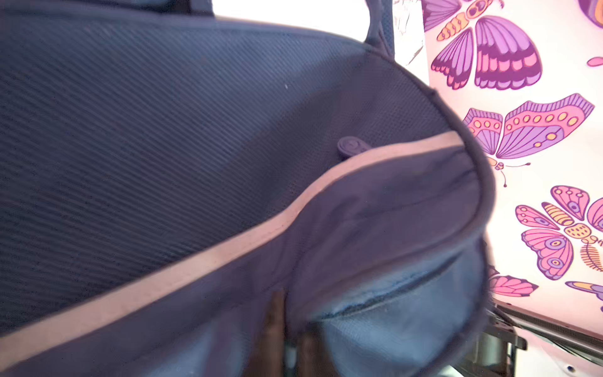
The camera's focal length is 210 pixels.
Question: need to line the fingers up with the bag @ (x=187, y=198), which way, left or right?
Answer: Left

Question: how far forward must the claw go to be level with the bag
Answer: 1.2 centimeters

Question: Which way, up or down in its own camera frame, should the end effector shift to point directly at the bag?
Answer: Up

